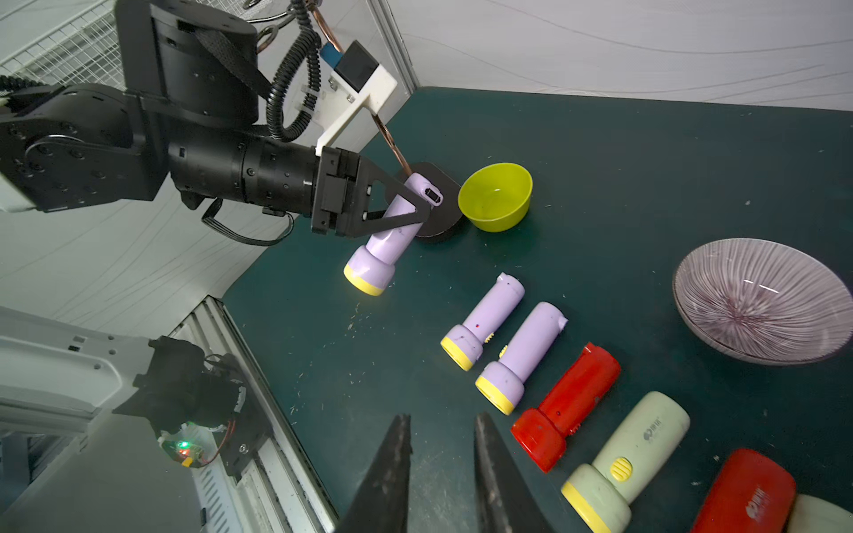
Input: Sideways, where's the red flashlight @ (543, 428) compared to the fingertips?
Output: right: 0.099 m
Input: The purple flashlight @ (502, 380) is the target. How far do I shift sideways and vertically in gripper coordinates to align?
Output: right: 0.067 m, down: 0.159 m
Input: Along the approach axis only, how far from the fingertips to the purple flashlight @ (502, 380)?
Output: roughly 0.167 m
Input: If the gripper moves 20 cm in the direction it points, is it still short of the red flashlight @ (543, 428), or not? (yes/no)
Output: no
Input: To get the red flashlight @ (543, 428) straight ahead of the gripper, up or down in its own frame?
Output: down
